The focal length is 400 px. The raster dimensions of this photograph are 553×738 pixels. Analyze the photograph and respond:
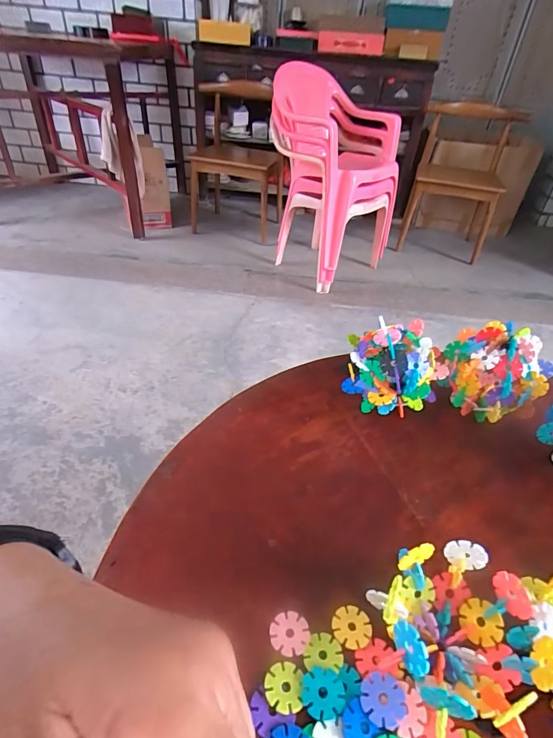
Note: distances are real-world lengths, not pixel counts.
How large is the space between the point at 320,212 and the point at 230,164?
0.57 metres

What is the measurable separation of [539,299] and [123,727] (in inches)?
84.49

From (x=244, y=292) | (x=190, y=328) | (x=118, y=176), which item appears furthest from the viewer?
(x=118, y=176)

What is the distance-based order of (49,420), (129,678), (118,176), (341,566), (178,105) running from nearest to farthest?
(129,678)
(341,566)
(49,420)
(118,176)
(178,105)

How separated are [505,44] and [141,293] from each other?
7.445ft

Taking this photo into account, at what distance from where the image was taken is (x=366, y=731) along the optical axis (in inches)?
10.86

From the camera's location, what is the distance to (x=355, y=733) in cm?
27.5

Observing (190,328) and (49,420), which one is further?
(190,328)

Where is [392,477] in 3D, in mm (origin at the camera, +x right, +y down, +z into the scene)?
(131, 123, 452)

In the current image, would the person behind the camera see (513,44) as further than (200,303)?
Yes

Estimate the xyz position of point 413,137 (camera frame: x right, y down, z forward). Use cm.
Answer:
(74.1, -124.7, 214.8)

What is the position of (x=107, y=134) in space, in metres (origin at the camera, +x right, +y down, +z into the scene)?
(-0.772, -1.066, 1.815)

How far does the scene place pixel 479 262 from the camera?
2.04m

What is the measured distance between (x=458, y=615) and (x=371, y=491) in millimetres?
136

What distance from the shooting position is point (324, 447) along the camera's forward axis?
1.571 feet

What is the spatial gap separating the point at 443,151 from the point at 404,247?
525mm

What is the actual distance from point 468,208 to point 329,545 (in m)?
2.31

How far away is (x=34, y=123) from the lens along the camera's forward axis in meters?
2.16

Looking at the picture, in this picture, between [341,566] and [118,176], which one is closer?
[341,566]

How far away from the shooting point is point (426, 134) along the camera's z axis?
6.834 ft

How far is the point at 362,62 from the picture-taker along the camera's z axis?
76.19 inches

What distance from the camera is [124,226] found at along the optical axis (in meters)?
2.23

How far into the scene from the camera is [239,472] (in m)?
0.44
